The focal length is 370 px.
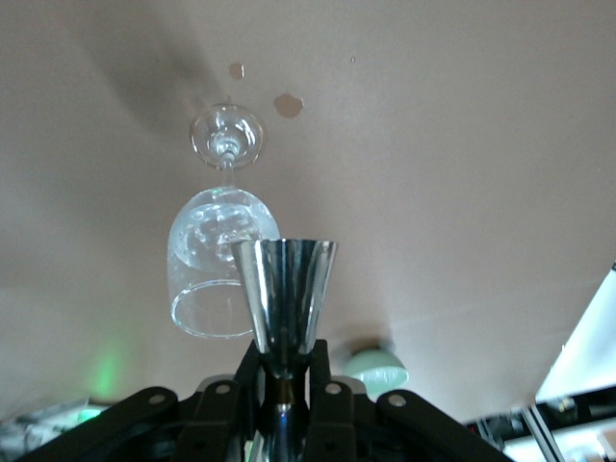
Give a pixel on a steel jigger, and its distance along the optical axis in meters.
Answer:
(286, 290), 0.123 meters

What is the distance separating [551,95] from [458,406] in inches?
38.82

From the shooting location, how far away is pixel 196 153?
14.31 inches

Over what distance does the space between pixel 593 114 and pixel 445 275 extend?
0.934 ft

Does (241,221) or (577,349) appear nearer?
(241,221)

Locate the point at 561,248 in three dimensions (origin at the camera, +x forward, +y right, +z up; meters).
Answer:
(0.579, 0.392, -0.021)

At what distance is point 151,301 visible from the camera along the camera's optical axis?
0.522 metres

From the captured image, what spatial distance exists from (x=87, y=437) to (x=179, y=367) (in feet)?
2.079

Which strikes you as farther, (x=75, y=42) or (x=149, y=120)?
(x=149, y=120)

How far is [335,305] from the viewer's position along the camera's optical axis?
1.967 ft

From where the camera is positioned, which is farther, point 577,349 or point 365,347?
point 577,349

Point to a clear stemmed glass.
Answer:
[219, 261]

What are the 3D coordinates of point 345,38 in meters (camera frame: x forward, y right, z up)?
(0.308, 0.028, 0.164)

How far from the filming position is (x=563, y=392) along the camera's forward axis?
115.3 centimetres

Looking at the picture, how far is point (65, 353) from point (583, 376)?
50.89 inches

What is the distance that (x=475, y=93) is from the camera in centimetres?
36.2

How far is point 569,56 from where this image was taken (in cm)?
34.8

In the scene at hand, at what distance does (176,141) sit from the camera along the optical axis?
0.353m

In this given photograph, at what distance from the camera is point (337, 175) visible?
16.16 inches
